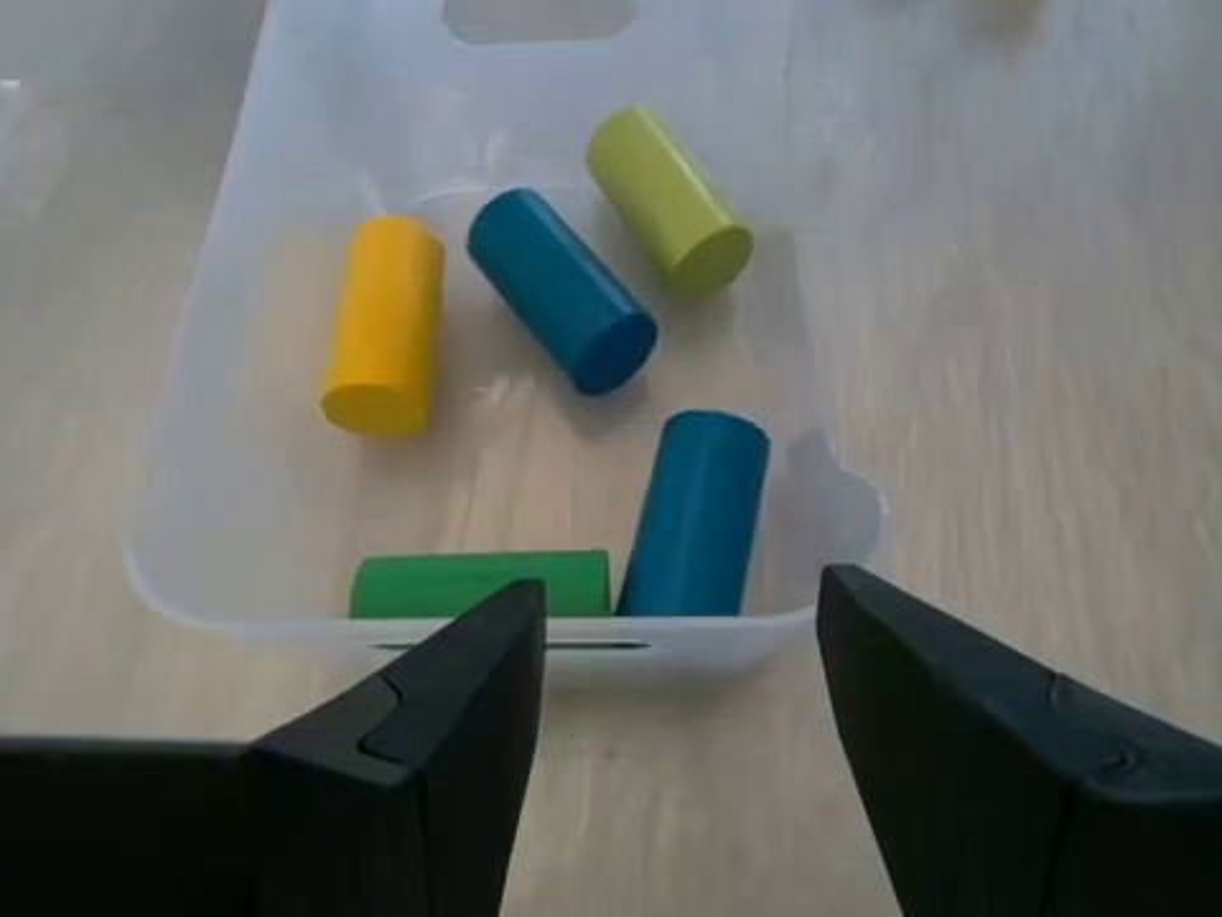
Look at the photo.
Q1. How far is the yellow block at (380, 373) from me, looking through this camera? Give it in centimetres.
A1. Maybe 22.0 cm.

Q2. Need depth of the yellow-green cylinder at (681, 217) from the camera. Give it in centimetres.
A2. I'd say 23.7 cm.

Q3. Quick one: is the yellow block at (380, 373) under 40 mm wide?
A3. Yes.

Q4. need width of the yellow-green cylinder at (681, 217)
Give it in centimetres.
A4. It's about 2.6 cm across.

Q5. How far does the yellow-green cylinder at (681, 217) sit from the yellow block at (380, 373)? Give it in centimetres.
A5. I get 9.6 cm.

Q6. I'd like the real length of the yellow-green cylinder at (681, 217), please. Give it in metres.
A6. I'd put the yellow-green cylinder at (681, 217) at 0.064 m.

